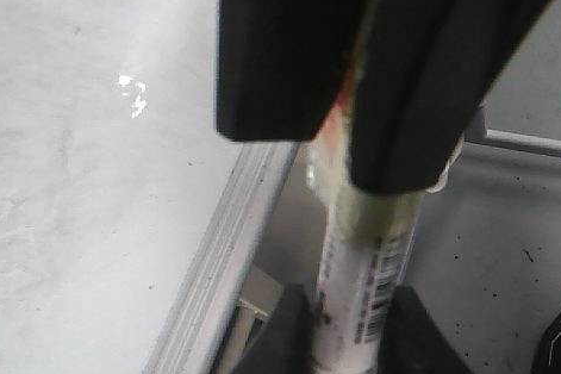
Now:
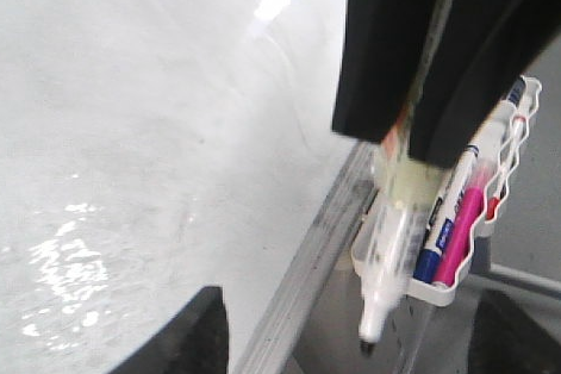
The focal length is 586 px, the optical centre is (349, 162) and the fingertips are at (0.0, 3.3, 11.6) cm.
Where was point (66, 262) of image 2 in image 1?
out of view
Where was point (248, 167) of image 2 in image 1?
[152, 59]
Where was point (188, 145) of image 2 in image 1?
[58, 38]
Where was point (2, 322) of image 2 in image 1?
out of view
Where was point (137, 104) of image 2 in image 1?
out of view
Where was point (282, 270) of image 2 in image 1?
[217, 191]
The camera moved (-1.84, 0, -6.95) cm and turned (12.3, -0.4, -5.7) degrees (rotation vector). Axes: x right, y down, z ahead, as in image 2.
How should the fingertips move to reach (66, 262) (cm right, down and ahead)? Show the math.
Same point in image 1: out of view, so can't triangulate
Estimated depth ≈ 23.1 cm
Right of the camera = (x - centre x) × depth / focal length = (66 - 349) × 23.1 / 586 = -11.2 cm
Down from the camera = (y - centre y) × depth / focal length = (262 - 162) × 23.1 / 586 = 3.9 cm
From the fingertips = (right, down, depth) - fingertips = (-11.2, 3.9, 23.1) - (0.0, 3.3, 11.6) = (-11.2, 0.6, 11.5) cm
Between the fingers? no
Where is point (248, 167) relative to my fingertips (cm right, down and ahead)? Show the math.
Same point in image 1: (152, 59)
Lens distortion: small
Without the rotation = (152, 59) rotated by (-12.3, 0.4, 5.7) degrees = (165, 167)
Parallax in x = 165 - 248 = -83 px
Pixels from centre = 165 - 349 = -184 px
Depth = (focal length × move right - pixels from centre × move ahead) / parallax = (586 × (-1.84) - (-184) × (-6.95)) / (-83) = (-1078.24 - 1278.8) / (-83) = -2357.04 / (-83) = 28.4 cm
Right of the camera = (x - centre x) × depth / focal length = (248 - 349) × 28.4 / 586 = -4.9 cm
Down from the camera = (y - centre y) × depth / focal length = (167 - 162) × 28.4 / 586 = 0.2 cm
From the fingertips = (right, down, depth) - fingertips = (-4.9, 0.2, 28.4) - (0.0, 3.3, 11.6) = (-4.9, -3.1, 16.8) cm
Between the fingers? no
